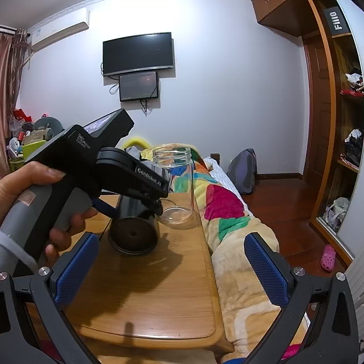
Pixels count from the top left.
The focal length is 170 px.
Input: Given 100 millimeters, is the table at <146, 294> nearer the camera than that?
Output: no
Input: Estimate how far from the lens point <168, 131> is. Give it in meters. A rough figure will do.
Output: approximately 1.80 meters
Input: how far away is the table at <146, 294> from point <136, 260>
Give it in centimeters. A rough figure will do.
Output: approximately 6 centimeters
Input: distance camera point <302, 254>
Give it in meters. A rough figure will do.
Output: approximately 0.88 meters
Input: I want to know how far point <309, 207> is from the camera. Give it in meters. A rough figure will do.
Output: approximately 1.43 meters
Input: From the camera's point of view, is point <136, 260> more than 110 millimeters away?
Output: yes
